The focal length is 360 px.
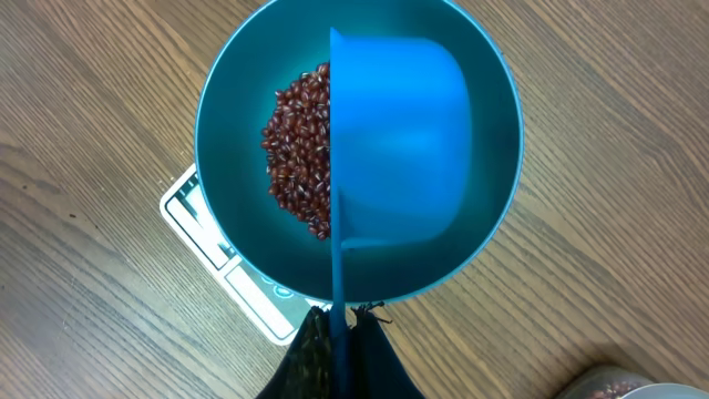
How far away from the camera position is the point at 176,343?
30.3 centimetres

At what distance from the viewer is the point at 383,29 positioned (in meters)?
0.214

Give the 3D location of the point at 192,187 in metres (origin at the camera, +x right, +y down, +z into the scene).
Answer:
(-0.124, -0.008, 0.279)

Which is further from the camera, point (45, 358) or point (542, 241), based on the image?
point (45, 358)

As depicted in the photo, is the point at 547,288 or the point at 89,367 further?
the point at 89,367

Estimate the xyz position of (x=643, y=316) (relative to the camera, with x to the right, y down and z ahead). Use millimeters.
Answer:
(224, 91, 274)

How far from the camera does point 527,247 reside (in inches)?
10.94

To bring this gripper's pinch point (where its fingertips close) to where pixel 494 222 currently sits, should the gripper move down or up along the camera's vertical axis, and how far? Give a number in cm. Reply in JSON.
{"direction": "up", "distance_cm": 2.3}

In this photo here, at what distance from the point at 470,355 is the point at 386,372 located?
25.8 centimetres

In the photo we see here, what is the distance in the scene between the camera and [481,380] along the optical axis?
285 millimetres

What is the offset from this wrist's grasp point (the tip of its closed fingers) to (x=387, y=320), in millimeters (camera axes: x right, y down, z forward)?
(29, 64, 194)

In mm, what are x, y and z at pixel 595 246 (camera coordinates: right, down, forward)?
(188, 38, 274)

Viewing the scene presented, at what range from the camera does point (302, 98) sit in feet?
0.760

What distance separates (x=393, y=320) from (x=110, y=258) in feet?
0.805

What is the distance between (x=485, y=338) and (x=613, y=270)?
0.362 feet

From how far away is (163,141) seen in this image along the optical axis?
0.296m

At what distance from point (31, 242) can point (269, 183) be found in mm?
237

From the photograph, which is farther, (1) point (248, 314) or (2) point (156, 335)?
(2) point (156, 335)

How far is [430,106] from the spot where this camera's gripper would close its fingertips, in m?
0.145

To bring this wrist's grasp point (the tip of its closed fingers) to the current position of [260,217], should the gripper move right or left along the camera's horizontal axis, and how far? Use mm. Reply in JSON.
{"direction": "left", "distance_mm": 56}

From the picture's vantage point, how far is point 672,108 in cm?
26.6

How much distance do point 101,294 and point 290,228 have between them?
0.650 feet

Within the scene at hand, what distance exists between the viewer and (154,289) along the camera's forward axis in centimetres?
30.3

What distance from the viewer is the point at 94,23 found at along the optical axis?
297 millimetres
